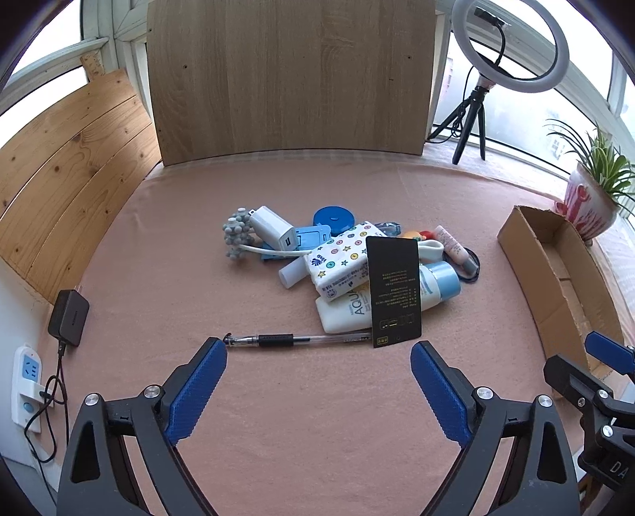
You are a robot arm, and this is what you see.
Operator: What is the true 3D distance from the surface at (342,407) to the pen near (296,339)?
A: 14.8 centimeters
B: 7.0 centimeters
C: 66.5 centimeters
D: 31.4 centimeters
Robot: B
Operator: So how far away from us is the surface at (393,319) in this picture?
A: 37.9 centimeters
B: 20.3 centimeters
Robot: B
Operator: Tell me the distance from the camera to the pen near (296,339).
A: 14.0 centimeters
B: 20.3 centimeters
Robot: B
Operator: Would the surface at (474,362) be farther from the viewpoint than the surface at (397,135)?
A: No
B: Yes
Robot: A
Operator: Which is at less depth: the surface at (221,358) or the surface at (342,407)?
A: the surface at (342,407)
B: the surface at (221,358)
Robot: B
